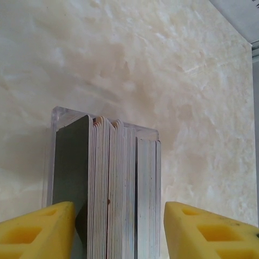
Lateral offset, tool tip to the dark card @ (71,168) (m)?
0.026 meters to the left.
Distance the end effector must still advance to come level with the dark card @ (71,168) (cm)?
About 2.4 centimeters.
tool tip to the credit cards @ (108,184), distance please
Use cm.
About 1.6 centimeters.
